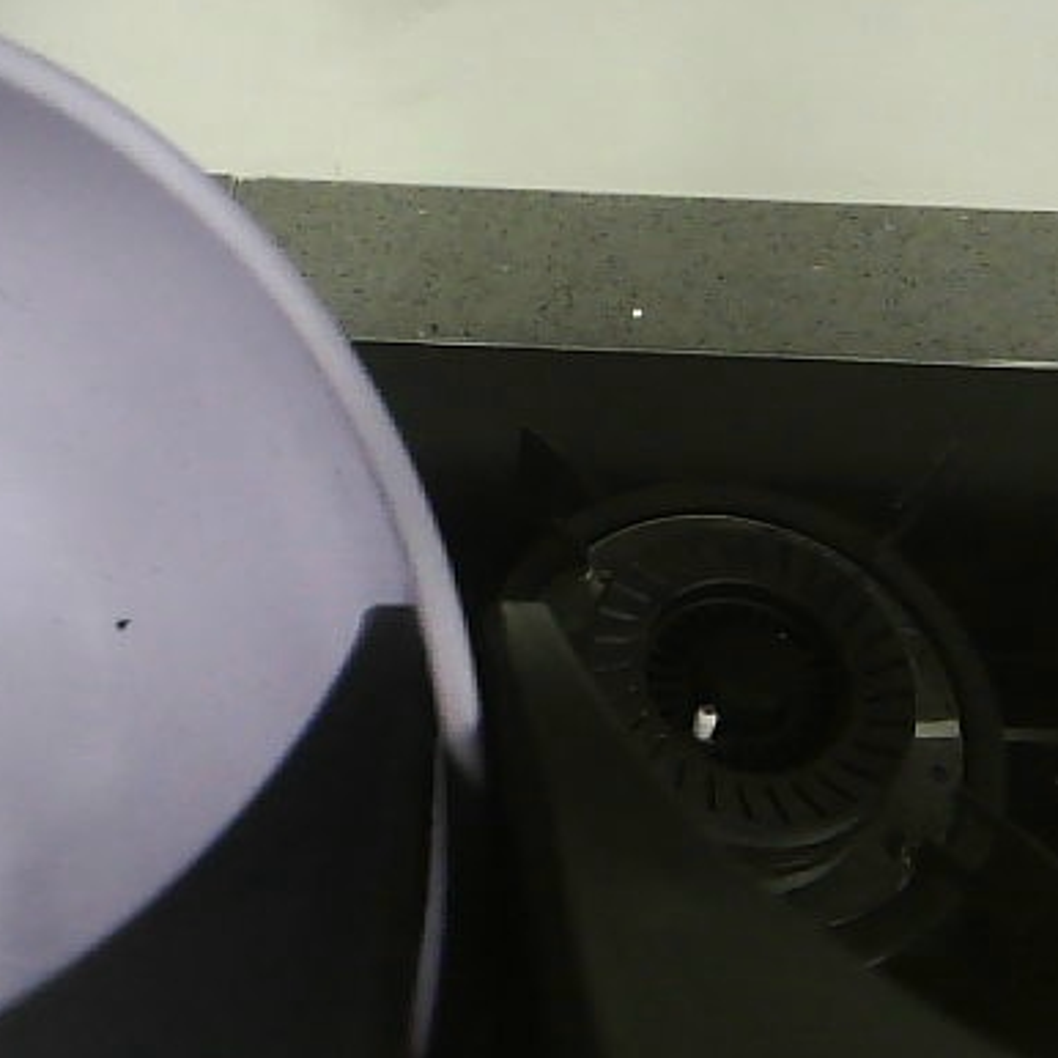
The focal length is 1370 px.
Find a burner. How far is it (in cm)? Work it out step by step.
Location: (796, 683)
Opposite edges: (623, 498), (967, 873)
Apparent size = √((967 - 623)² + (873 - 498)²) = 509 px
Actual size ≈ 16.8 cm
Depth = focal length × actual size / apparent size = 1370 × 16.8 / 509 = 45.2 cm
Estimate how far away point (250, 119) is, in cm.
62.3
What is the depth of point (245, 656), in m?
0.144
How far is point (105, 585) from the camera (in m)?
0.150
